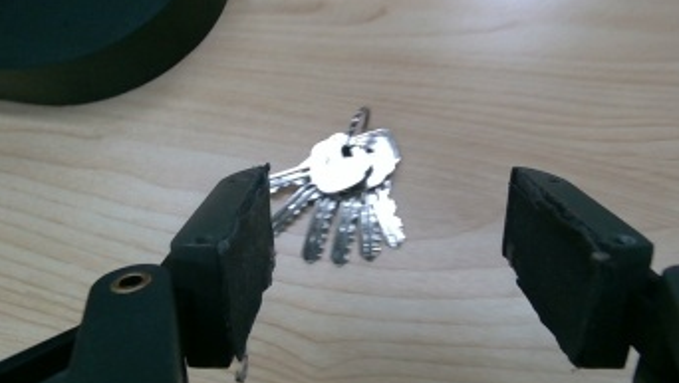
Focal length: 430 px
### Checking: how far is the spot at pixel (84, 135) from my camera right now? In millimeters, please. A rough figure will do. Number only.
203

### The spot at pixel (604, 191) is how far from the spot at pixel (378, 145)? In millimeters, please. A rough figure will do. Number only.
90

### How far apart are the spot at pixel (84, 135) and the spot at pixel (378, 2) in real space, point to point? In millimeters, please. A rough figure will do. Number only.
154

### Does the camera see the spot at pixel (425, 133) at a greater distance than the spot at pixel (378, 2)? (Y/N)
N

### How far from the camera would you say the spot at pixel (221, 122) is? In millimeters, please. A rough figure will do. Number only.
196

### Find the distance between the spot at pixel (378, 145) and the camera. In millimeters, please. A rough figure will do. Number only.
181

